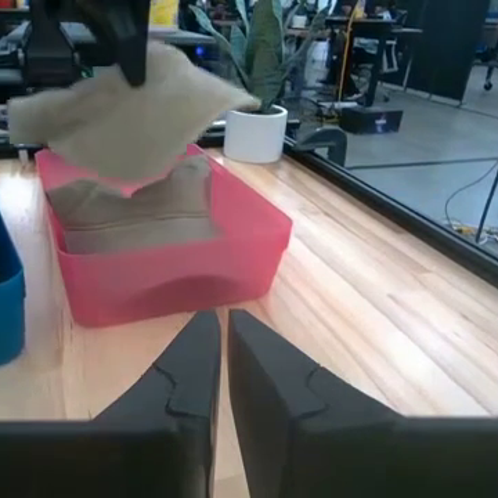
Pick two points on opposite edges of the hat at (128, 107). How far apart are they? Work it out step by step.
Actual size: about 8.9 cm
Edge pixels: (112, 68), (157, 175)
Apparent size = sqrt((157 - 112)^2 + (175 - 68)^2) = 116 px
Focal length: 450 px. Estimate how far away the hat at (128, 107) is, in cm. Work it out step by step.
Distance = focal length * actual size / apparent size = 450 * 8.9 / 116 = 34.5 cm
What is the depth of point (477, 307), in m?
0.40
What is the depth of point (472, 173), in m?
3.04
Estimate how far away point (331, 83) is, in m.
3.77
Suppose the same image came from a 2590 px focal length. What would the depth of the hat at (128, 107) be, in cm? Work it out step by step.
Distance = focal length * actual size / apparent size = 2590 * 8.9 / 116 = 198.7 cm
